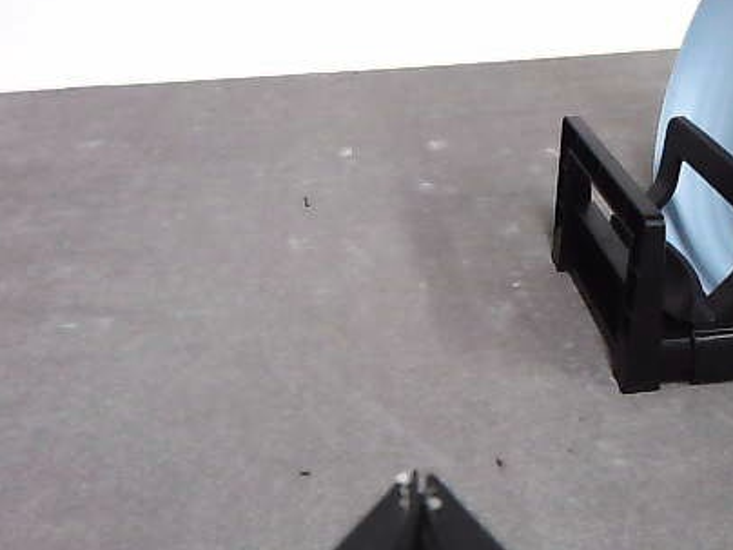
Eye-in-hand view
[INFO] the point at (233, 44) depth from viewpoint: 74.3 cm
[INFO] the point at (523, 75) depth from viewpoint: 71.0 cm
[INFO] the point at (427, 138) depth from viewpoint: 59.4 cm
[INFO] the point at (84, 349) depth from viewpoint: 38.5 cm
[INFO] the point at (537, 245) depth from viewpoint: 44.7 cm
